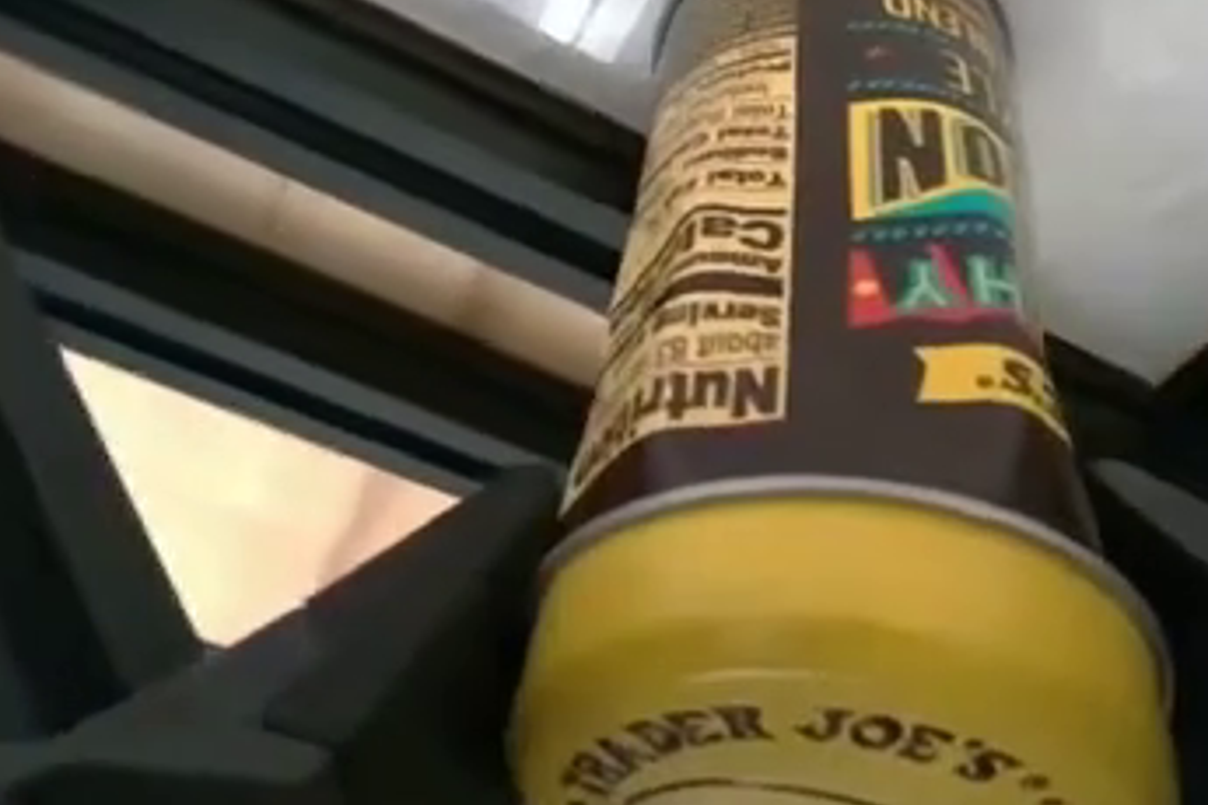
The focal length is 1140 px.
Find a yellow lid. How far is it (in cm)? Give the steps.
Pixel: (842, 726)
Edge pixels: (516, 714), (1160, 714)
Apparent span = 1160 − 516 = 644 px
Actual span ≈ 4.3 cm
Depth = focal length × actual span / apparent span = 1140 × 4.3 / 644 = 7.6 cm
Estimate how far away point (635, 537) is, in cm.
7.7
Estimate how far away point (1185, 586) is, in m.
0.08
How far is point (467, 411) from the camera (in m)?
0.20
